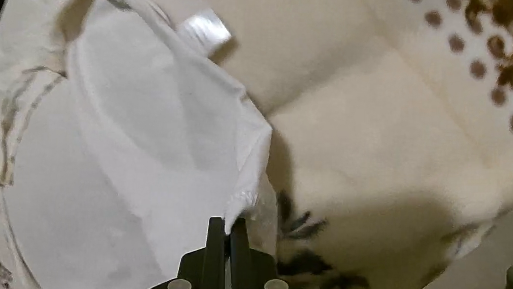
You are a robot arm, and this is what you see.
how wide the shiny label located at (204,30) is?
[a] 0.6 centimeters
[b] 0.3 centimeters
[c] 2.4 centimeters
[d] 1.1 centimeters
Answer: [c] 2.4 centimeters
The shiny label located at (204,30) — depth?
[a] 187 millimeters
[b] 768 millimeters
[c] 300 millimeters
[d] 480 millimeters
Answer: [a] 187 millimeters
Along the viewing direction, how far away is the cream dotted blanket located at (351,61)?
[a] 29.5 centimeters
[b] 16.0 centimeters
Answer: [b] 16.0 centimeters
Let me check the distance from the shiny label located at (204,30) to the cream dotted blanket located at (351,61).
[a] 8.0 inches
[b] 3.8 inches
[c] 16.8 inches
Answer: [b] 3.8 inches
